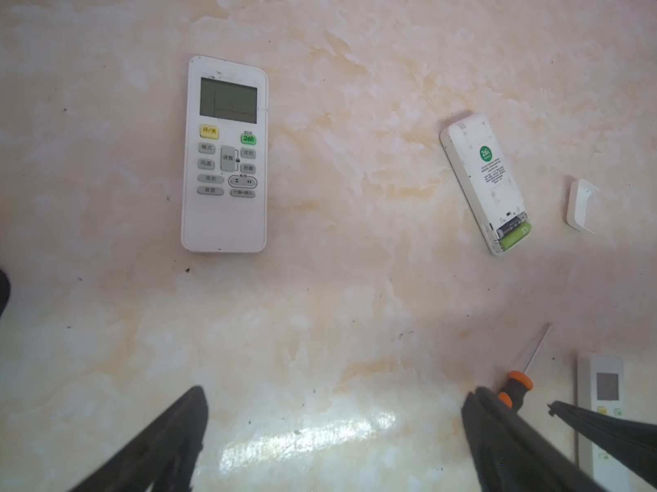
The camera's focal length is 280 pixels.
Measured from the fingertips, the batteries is 260 millimeters away.
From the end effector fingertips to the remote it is 249 millimeters.
